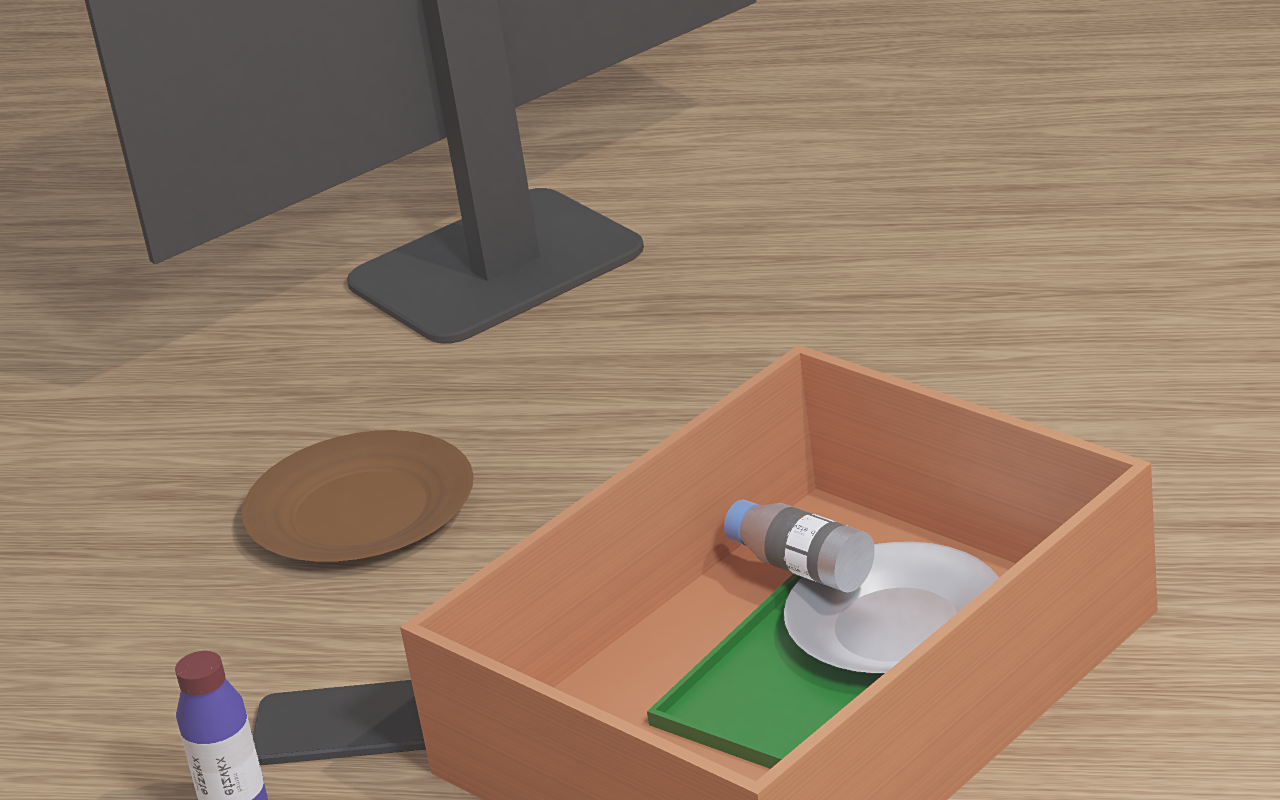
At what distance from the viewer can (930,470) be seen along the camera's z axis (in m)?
2.02

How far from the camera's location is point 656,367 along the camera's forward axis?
90.75 inches

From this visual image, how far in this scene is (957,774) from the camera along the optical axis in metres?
1.81

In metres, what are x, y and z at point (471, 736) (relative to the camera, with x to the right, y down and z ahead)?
(-0.108, 0.215, 1.840)

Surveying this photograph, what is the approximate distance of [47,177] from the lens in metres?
2.75

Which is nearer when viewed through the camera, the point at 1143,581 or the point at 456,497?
the point at 1143,581

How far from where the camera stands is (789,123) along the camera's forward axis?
264.6cm

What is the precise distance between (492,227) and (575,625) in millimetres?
562

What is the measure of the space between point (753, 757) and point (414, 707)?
9.63 inches

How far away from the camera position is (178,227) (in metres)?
2.27

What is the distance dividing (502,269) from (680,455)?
50.3cm

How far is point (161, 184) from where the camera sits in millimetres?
2247

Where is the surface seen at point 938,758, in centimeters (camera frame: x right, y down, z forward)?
(18.5, 22.2, 178.6)

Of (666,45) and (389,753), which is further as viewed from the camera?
(666,45)

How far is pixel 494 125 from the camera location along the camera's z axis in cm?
238.8

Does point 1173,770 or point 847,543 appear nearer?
point 1173,770

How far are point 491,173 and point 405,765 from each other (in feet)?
2.15
